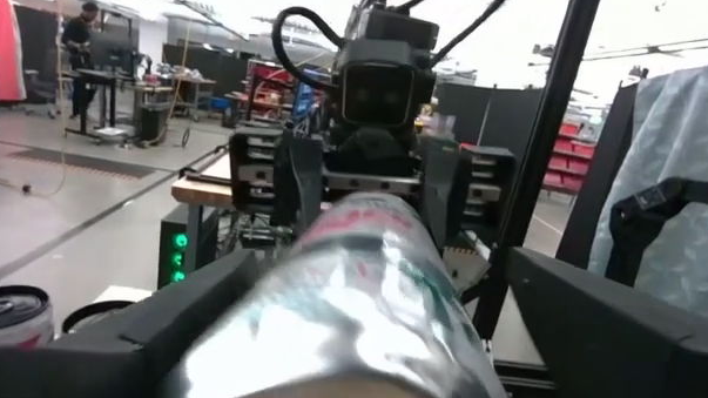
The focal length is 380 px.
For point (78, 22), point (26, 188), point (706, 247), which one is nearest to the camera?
point (706, 247)

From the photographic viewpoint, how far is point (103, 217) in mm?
3015

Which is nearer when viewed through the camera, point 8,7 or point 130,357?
point 130,357

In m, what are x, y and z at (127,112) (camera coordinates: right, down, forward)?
(-3.062, -1.175, 5.083)

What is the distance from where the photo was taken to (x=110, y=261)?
8.079 feet

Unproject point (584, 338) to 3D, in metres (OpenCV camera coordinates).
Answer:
(0.047, 0.029, 0.078)

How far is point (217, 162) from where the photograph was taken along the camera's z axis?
2081 millimetres

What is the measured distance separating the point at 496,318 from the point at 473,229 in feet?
1.719

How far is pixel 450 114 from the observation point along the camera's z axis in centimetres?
436.5

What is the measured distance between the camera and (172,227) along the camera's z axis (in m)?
2.048

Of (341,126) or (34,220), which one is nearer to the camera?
(341,126)

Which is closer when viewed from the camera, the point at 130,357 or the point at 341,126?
the point at 130,357

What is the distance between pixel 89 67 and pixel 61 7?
0.722m

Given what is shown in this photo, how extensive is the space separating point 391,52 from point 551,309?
19.9cm

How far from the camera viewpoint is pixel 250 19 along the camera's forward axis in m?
4.838

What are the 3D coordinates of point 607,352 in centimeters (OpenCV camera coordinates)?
(4.8, 2.9, 7.2)

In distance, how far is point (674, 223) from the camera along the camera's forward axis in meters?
1.833

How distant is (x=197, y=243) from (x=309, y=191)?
184.4cm

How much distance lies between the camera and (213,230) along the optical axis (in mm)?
2155

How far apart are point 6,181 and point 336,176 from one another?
4.206 m

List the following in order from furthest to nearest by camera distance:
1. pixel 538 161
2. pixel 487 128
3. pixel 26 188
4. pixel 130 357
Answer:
pixel 487 128 → pixel 26 188 → pixel 538 161 → pixel 130 357

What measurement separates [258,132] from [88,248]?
2.916 meters

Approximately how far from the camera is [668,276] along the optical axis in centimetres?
182.4
